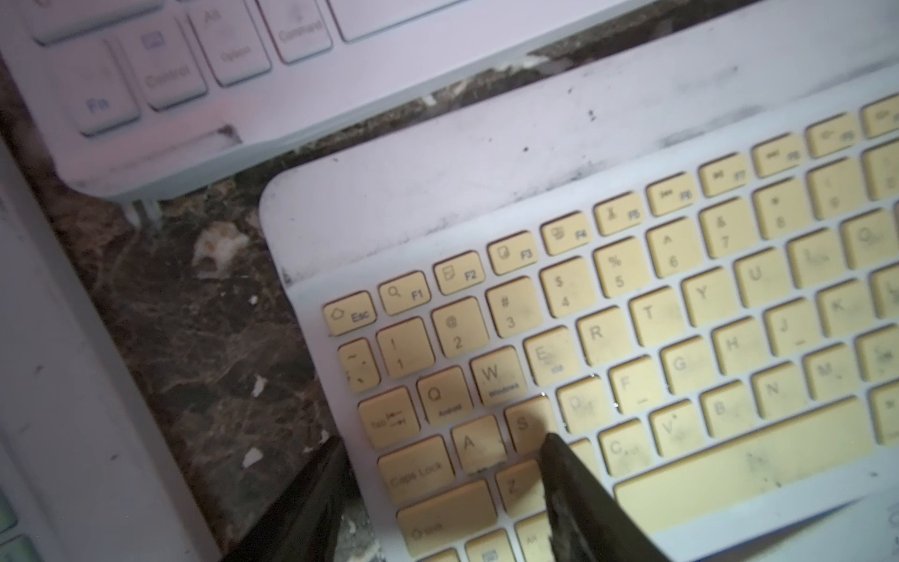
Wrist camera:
The z-distance from the camera to the back yellow keypad at (669, 319) is 9.2 cm.
The gripper's vertical error to the back yellow keypad at (669, 319), expressed in its own frame, is 3.5 cm up.
Relative to my fingers, the back yellow keypad at (669, 319) is on my right.
Centering the claw on the white keypad at (223, 24) means moving it 5.6 cm to the left and 10.5 cm up.
